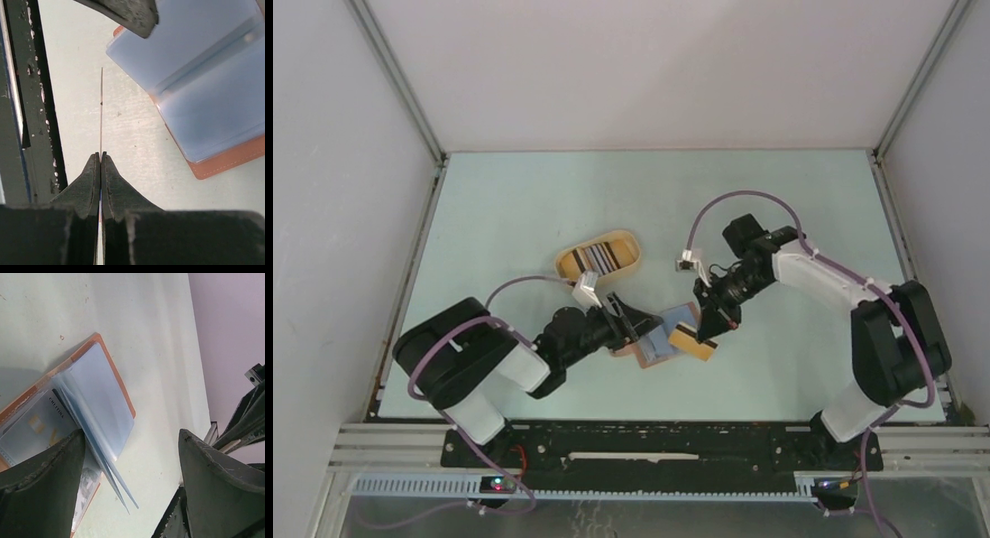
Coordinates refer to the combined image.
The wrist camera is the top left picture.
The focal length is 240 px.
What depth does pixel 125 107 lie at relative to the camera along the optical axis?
0.240m

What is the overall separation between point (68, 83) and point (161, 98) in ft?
0.382

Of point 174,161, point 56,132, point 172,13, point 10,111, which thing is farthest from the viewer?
point 10,111

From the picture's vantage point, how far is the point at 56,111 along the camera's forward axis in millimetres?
282

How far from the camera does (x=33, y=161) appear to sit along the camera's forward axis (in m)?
0.309

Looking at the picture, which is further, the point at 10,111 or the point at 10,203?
the point at 10,203

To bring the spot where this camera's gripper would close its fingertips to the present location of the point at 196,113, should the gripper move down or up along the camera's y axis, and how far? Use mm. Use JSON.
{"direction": "up", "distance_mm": 32}

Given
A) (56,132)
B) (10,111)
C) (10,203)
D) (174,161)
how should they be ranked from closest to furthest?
(174,161) → (56,132) → (10,111) → (10,203)

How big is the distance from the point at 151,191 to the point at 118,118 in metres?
0.080

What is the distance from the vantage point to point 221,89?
0.192 metres

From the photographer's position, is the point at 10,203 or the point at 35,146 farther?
the point at 10,203

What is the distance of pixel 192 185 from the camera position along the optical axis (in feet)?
0.724

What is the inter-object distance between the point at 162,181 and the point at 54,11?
223 millimetres

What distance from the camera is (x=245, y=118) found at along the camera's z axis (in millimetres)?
186

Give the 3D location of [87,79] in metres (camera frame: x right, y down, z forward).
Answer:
(-0.050, -0.058, 0.257)

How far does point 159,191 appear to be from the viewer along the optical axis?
0.236 meters

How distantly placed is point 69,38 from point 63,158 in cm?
14.2

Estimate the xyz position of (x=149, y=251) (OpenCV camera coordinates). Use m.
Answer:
(0.002, 0.015, 0.030)

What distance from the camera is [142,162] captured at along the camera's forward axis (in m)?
0.240

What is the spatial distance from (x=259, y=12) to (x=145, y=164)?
0.152 metres

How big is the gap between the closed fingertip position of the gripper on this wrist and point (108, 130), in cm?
10.6

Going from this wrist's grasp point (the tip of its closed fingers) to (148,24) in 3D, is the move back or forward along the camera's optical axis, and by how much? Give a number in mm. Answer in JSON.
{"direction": "back", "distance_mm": 27}

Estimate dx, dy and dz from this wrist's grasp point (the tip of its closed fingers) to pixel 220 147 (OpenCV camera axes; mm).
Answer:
(89, -5, 49)

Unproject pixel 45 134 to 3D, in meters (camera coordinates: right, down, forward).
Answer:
(-0.111, 0.003, 0.293)

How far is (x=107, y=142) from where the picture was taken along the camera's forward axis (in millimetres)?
255

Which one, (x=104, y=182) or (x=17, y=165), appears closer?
(x=104, y=182)

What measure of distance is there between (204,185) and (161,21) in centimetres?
14.1
